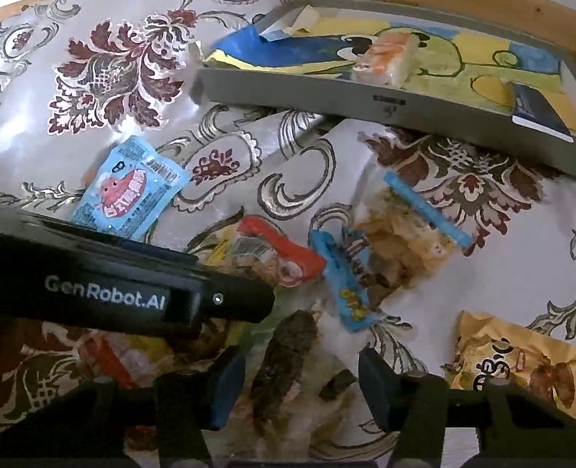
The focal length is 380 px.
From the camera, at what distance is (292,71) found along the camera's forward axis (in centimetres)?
35.2

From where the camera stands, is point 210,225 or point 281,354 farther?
point 210,225

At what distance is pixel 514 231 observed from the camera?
21.3 centimetres

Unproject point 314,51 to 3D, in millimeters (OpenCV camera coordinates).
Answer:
(27, -200, 384)

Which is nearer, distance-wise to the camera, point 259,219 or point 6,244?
point 6,244

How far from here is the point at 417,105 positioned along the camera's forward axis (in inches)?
9.88

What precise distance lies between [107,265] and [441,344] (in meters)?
0.176

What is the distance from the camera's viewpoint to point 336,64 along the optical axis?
358 mm

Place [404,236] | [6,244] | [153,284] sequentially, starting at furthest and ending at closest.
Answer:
[404,236]
[153,284]
[6,244]

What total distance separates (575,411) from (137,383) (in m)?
0.221

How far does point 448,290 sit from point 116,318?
18.4 cm

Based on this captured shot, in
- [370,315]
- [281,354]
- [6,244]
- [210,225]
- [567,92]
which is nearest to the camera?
[6,244]

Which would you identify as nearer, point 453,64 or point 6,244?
point 6,244

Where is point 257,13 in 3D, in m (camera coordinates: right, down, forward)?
(-0.037, -0.263, 0.400)

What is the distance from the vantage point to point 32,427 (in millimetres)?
58

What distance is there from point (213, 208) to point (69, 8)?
35.3cm

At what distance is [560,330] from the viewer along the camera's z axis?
0.601ft

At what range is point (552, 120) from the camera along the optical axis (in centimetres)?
21.4

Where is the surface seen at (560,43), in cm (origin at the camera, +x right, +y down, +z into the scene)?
(33.0, -24.6, 33.7)

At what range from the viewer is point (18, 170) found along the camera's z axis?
0.900ft

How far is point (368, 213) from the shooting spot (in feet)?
0.798

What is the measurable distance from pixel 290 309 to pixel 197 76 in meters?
0.264

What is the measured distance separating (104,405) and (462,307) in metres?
0.196
